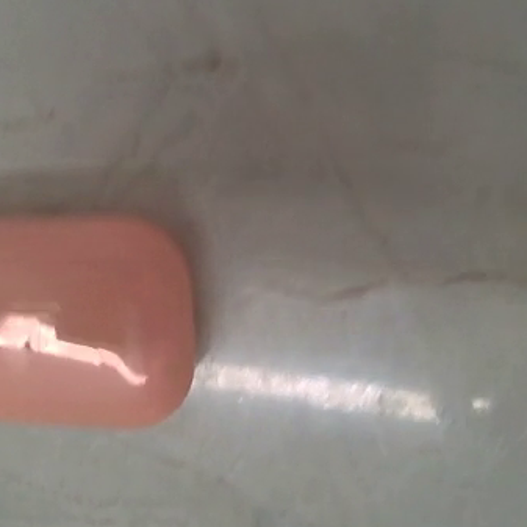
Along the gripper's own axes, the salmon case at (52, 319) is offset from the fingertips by thirty-seven millimetres to the left, five millimetres up and thirty-two millimetres forward.
